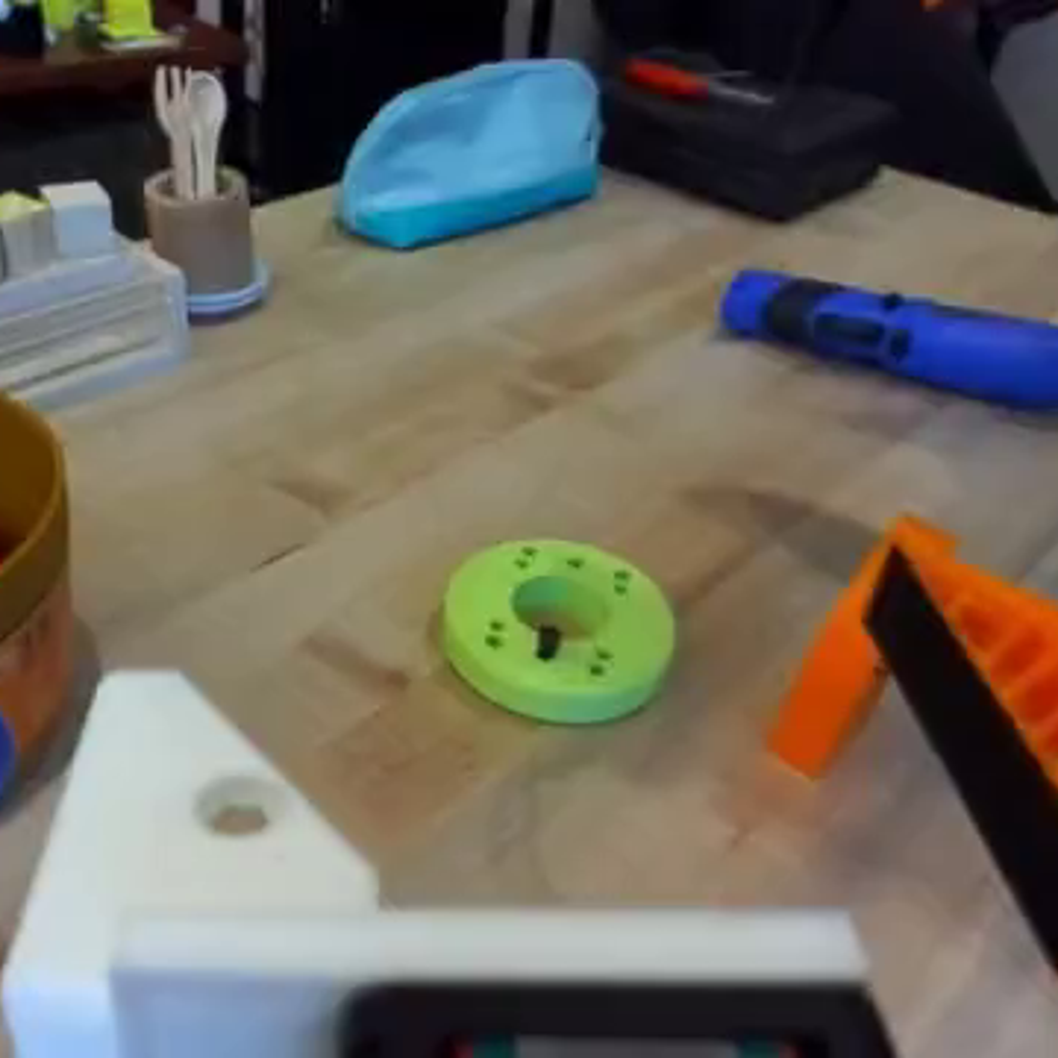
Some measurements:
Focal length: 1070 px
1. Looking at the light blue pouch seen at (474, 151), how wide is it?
about 3.9 inches
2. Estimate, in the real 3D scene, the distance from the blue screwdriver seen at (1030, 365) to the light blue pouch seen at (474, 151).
about 14.4 inches
